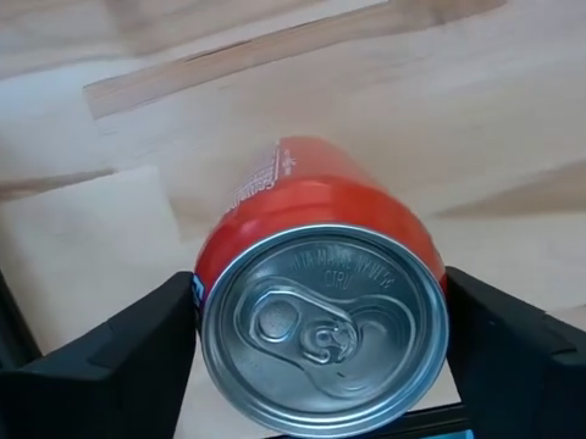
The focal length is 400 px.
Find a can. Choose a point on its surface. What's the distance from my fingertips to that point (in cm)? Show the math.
Where the fingertips would meet: pixel (310, 292), depth ≈ 11.0 cm
Can: pixel (318, 284), depth ≈ 8.8 cm
Ahead = object depth - fingertip depth = 8.8 - 11.0 = -2.2 cm
Right of the fingertips ≈ 0.0 cm
Down from the fingertips ≈ -0.5 cm
Distance = √(ahead² + right² + down²) = √((-2.2)² + 0.0² + (-0.5)²) = 2.3 cm
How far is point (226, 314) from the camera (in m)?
0.089
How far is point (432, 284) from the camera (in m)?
0.085
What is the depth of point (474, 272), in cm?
20.9
